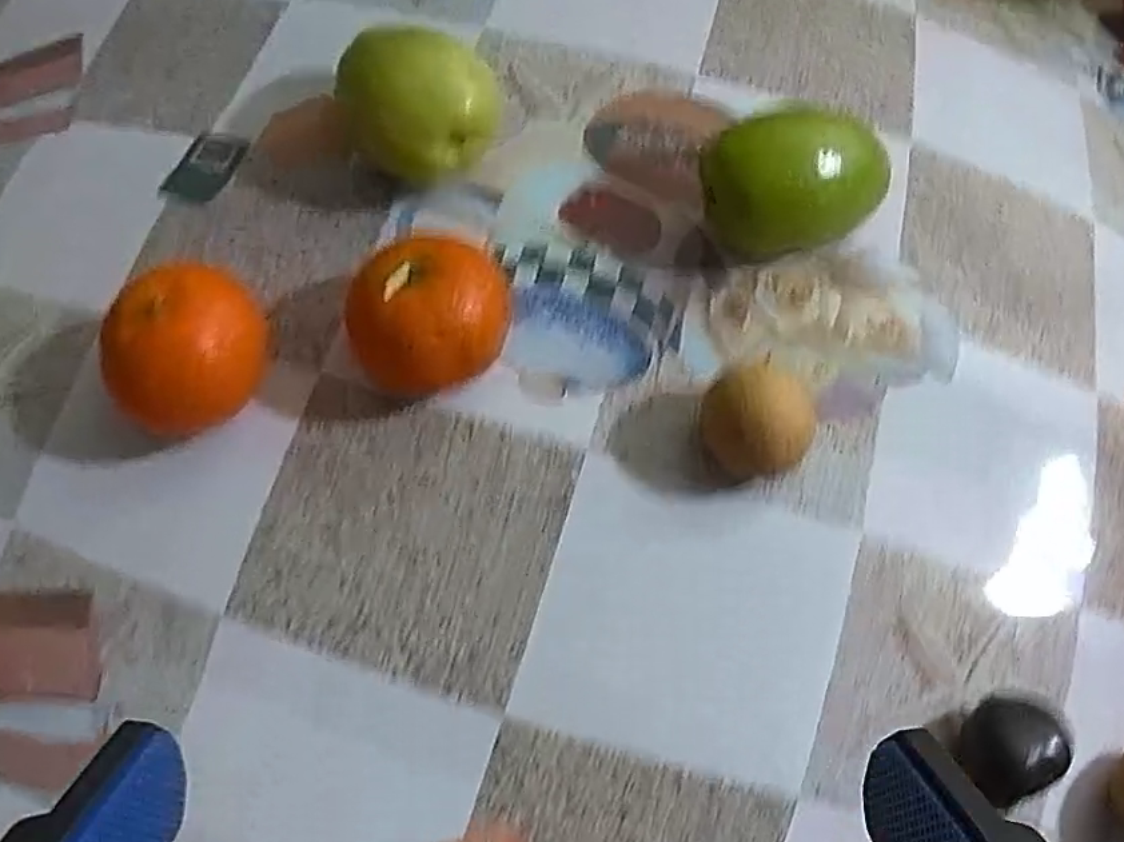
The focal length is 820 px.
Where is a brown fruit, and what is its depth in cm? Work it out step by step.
Pixel: (752, 419)
Endpoints: (745, 363), (768, 475)
Size in pixels = √((768 − 745)² + (475 − 363)²) = 114 px
Physical size ≈ 2.4 cm
Distance = focal length × physical size / size in pixels = 820 × 2.4 / 114 = 17.3 cm
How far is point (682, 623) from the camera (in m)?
0.17
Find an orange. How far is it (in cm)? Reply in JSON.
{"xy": [187, 335], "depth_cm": 16.1}
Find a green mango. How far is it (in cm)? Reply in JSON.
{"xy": [796, 178], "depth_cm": 16.9}
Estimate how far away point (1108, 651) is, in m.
0.17
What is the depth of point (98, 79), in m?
0.22
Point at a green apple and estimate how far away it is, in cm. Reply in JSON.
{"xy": [418, 94], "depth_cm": 17.5}
